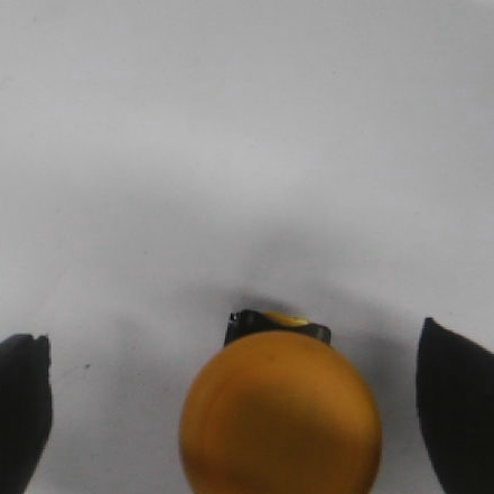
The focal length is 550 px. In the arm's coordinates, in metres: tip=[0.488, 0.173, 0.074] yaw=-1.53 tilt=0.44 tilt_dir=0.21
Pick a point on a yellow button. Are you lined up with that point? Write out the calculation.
Yellow button: at (280, 429)
Where the gripper would land: (232, 402)
Offset right in the image ≈ 0.010 m
Offset up in the image ≈ -0.002 m
Image right, in the arm's axes = (cos(yaw), sin(yaw)) = (cos(-1.53), sin(-1.53)) = (0.041, -0.999)
Image up, in the arm's axes = (-sin(yaw), cos(yaw)) = (0.999, 0.041)
Move = offset right * image right + offset up * image up = 0.010 * (0.041, -0.999) + (-0.002) * (0.999, 0.041) = (-0.002, -0.010) m
Goal = tip + move = (0.488, 0.173) + (-0.002, -0.010) = (0.486, 0.163) m
Distance to move = sqrt((-0.002)^2 + (-0.010)^2) = 0.010 m
Lined up (within 0.02 m)? 0.010 < 0.02, so yes
